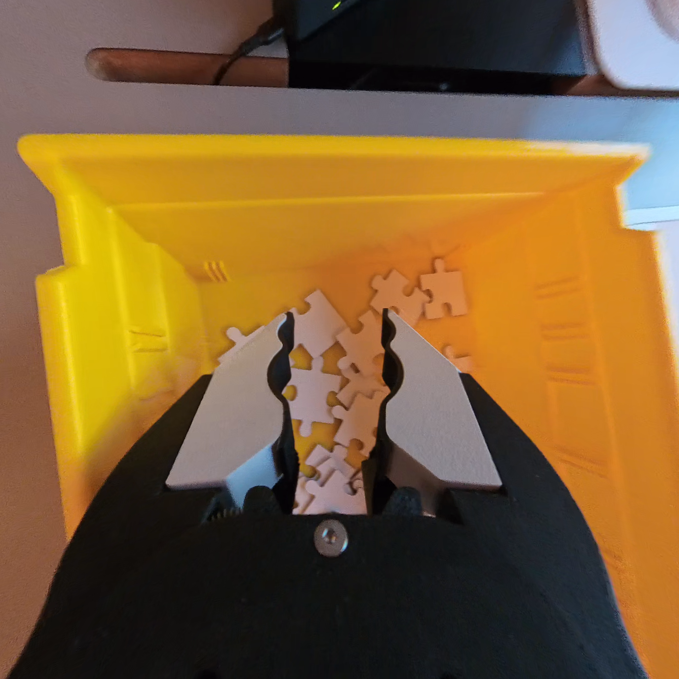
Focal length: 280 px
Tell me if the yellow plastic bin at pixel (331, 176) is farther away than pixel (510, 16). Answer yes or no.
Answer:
No.
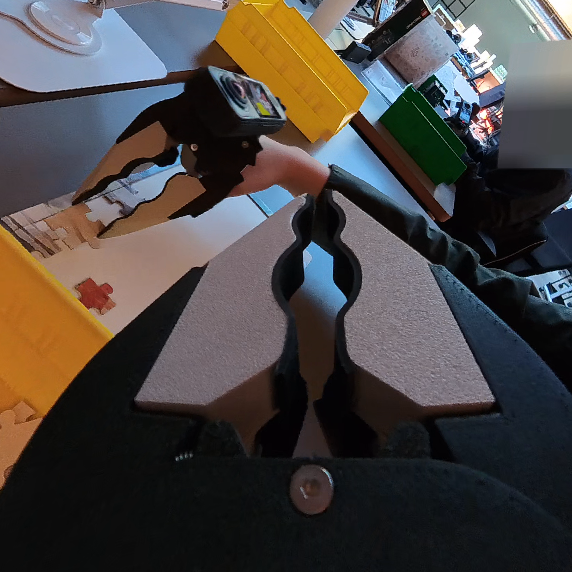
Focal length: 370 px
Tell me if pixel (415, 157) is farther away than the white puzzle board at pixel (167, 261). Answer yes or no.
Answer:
Yes.
